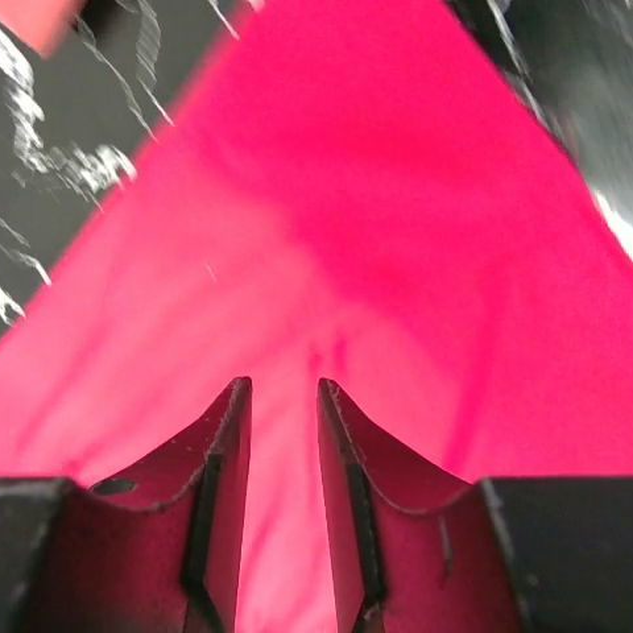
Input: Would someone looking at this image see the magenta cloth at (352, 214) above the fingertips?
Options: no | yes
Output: yes
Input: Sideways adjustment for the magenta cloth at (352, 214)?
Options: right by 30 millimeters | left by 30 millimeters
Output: right by 30 millimeters
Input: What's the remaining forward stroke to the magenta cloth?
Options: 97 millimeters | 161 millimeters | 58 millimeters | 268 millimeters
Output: 97 millimeters
